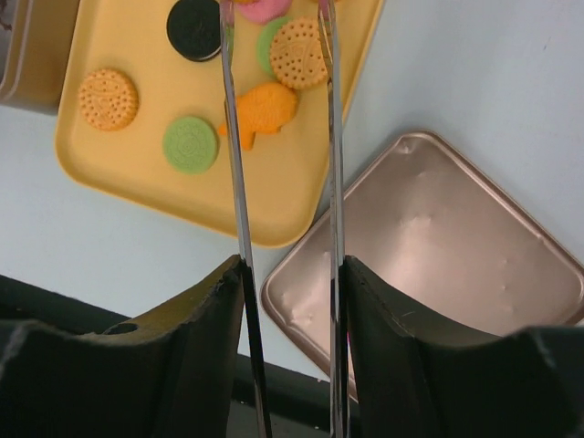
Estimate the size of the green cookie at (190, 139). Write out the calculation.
Actual size ≈ 4.3 cm
Edge pixels: (190, 117), (190, 173)
Apparent size = 173 - 117 = 56 px
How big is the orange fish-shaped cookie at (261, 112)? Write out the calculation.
Actual size ≈ 4.7 cm
Edge pixels: (239, 127), (293, 92)
Apparent size = √((293 - 239)² + (127 - 92)²) = 64 px
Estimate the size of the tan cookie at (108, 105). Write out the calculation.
Actual size ≈ 4.7 cm
Edge pixels: (108, 68), (108, 130)
Apparent size = 130 - 68 = 62 px
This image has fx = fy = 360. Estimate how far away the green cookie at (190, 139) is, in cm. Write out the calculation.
Depth = focal length × actual size / apparent size = 360 × 4.3 / 56 = 27.6 cm
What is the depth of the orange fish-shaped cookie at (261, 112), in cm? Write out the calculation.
Depth = focal length × actual size / apparent size = 360 × 4.7 / 64 = 26.4 cm
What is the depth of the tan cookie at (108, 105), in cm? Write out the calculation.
Depth = focal length × actual size / apparent size = 360 × 4.7 / 62 = 27.3 cm
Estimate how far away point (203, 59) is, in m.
0.266
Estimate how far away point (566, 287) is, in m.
0.256
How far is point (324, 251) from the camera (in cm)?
27.5
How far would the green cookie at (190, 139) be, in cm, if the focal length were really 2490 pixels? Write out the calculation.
Depth = focal length × actual size / apparent size = 2490 × 4.3 / 56 = 191.2 cm
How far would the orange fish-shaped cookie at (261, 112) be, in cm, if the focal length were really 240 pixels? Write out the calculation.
Depth = focal length × actual size / apparent size = 240 × 4.7 / 64 = 17.6 cm
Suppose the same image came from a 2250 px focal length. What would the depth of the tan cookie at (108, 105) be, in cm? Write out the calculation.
Depth = focal length × actual size / apparent size = 2250 × 4.7 / 62 = 170.6 cm
